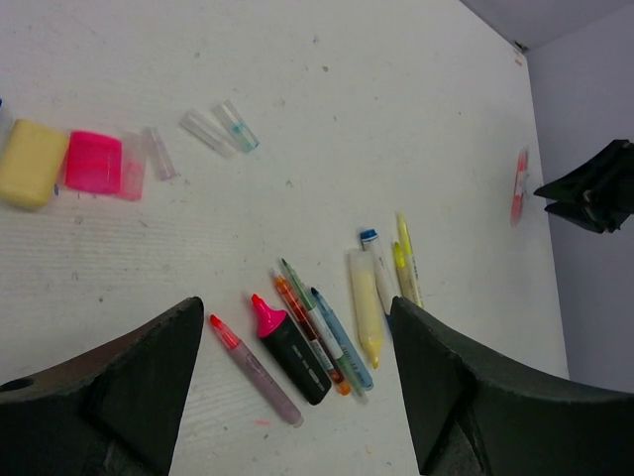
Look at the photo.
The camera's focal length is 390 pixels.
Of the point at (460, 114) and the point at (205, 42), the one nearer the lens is the point at (205, 42).
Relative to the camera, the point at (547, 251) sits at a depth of 66.9 cm.
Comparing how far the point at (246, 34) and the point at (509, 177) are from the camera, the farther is the point at (509, 177).
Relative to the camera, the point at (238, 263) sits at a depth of 27.1 cm.
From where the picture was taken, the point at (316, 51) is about 35.2 cm away.
